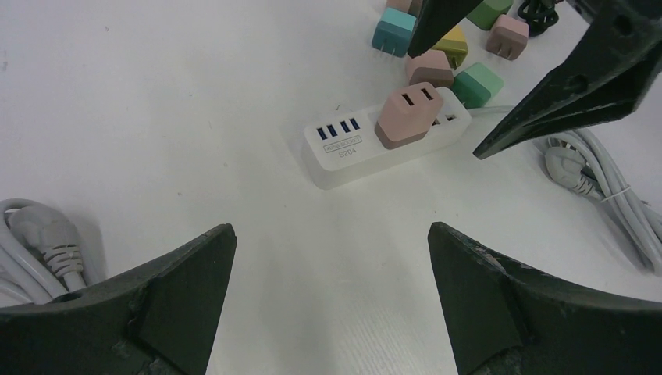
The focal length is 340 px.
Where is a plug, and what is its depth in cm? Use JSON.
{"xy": [414, 103], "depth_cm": 25.1}
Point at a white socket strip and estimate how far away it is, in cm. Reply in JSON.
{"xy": [348, 155], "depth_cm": 27.4}
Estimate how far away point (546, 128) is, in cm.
19.5
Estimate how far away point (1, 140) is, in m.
0.263
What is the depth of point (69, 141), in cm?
27.2
